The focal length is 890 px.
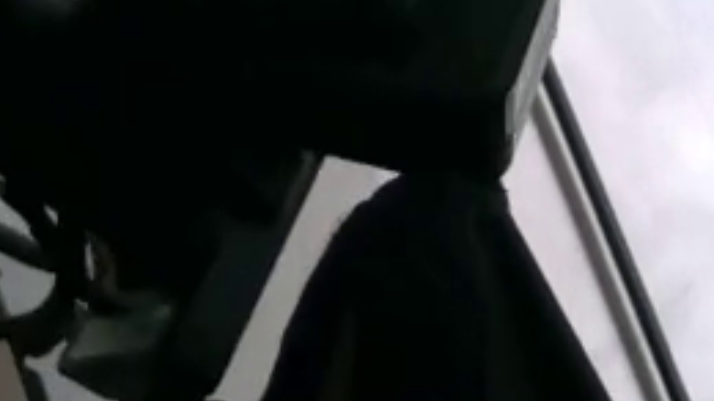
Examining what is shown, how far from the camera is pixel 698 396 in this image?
3.089 ft

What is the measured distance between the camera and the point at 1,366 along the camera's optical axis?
56.2 cm

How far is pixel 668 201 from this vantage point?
38.92 inches

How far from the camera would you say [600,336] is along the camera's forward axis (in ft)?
3.07

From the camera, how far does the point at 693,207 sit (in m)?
0.99

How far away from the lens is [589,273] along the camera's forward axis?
3.102 ft

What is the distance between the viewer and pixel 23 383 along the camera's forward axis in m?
0.57

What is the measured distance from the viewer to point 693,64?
1.04 metres

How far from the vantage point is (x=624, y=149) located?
39.02 inches

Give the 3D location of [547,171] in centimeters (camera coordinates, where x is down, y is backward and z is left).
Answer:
(-3.1, -96.3, -20.6)

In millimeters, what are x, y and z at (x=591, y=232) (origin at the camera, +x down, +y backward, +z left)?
(33, -955, -251)
